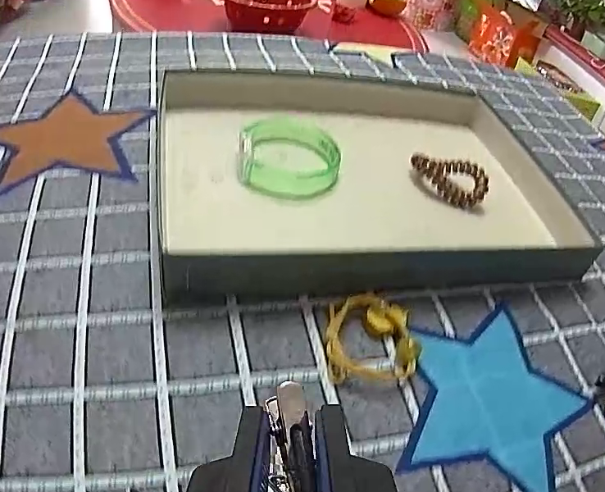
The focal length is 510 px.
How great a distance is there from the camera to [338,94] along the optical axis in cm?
41.7

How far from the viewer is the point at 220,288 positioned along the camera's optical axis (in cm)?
25.3

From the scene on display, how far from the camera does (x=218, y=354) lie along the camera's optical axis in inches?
9.28

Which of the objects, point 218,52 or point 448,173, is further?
point 218,52

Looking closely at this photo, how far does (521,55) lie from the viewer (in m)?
2.116

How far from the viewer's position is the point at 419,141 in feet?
1.364

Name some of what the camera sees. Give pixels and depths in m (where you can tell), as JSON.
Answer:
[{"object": "green bangle", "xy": [289, 157]}, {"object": "brown bead bracelet", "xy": [451, 175]}, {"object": "yellow cord bracelet", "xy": [369, 339]}, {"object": "checked cloth", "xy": [2, 387], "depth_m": 0.199}, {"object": "shallow box", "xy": [371, 266], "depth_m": 0.265}]

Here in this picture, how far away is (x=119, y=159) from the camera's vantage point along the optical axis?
0.335 metres

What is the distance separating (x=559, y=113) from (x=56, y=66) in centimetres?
57.3

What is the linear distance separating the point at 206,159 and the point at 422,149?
0.582ft

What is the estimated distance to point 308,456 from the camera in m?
0.111

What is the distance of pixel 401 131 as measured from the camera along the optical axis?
0.423 meters

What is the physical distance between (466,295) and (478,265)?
21 millimetres

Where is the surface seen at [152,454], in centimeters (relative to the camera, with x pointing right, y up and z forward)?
(-6.3, -8.7, 19.3)

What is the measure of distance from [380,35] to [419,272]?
32.82 inches

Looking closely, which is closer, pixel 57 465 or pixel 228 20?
pixel 57 465

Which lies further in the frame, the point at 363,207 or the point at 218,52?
the point at 218,52

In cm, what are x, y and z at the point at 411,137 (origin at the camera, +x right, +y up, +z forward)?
(9.3, 9.3, 41.9)
